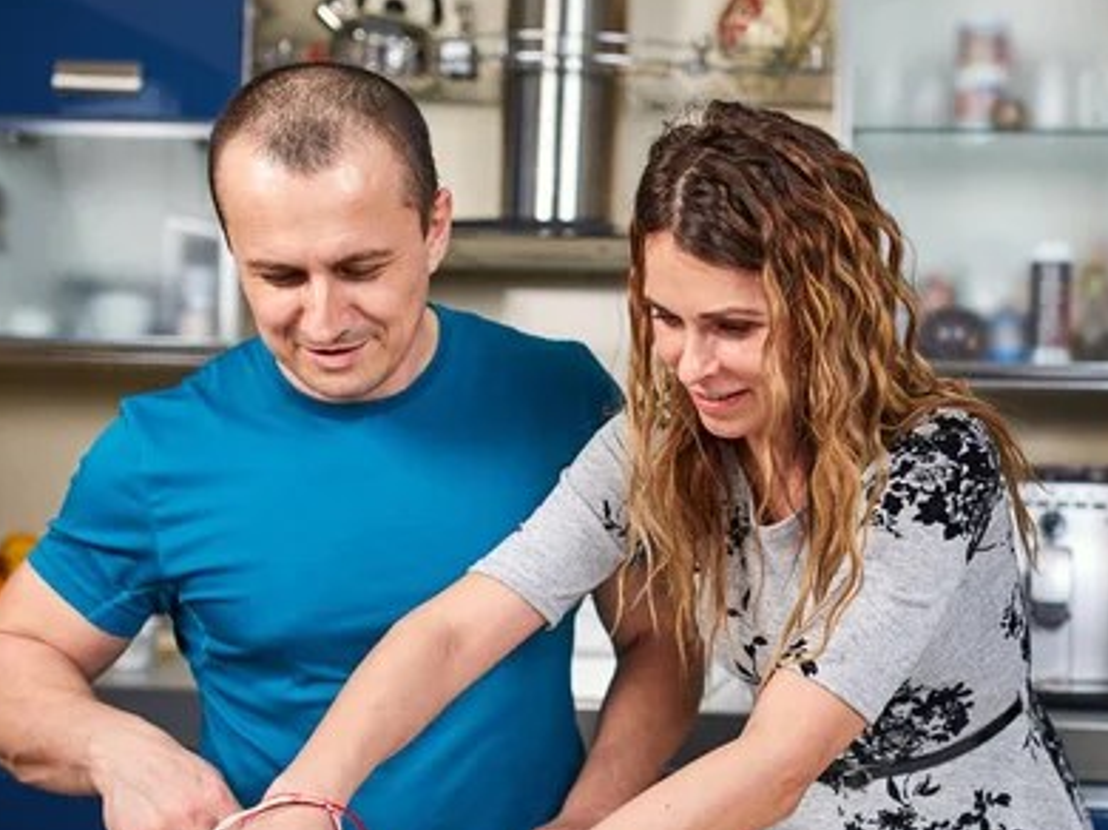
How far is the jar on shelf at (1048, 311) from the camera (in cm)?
294.1
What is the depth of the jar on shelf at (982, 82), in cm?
296.5
